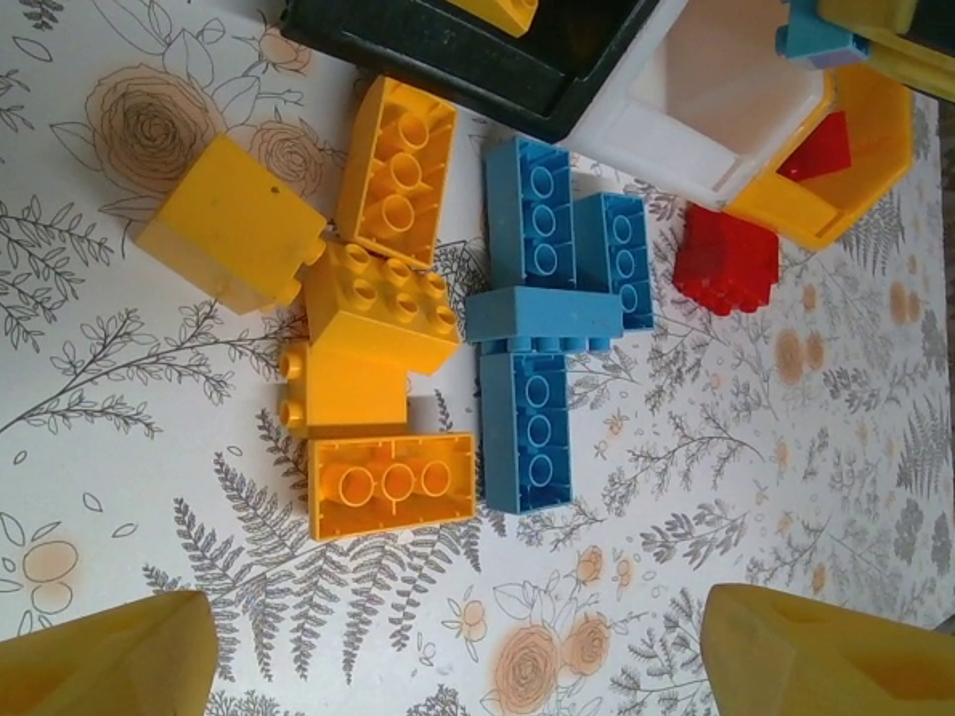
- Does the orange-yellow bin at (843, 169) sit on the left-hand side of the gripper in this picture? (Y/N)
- N
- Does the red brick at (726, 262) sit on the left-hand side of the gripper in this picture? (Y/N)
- N
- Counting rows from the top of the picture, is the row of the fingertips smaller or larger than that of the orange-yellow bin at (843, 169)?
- larger
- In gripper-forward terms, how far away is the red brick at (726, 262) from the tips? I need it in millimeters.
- 255 mm
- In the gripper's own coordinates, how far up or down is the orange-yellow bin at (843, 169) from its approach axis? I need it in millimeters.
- up by 29 mm
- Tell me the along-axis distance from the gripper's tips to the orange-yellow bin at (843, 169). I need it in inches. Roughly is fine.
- 12 in
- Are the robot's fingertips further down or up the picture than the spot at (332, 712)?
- up
